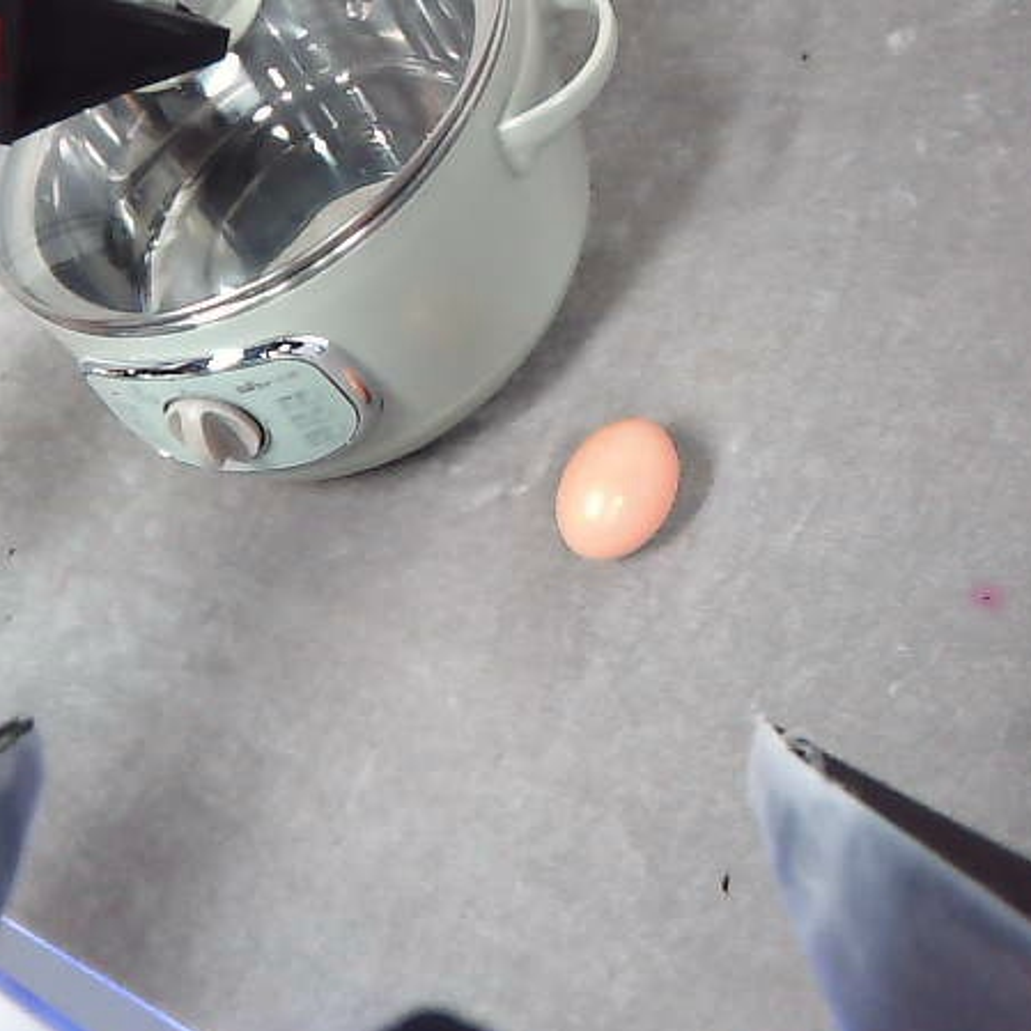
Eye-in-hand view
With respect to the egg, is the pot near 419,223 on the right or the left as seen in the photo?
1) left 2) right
1
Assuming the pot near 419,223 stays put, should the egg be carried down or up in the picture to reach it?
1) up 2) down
1
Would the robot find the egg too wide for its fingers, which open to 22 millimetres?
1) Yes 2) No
1
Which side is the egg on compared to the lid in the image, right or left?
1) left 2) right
2
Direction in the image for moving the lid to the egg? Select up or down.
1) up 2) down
2
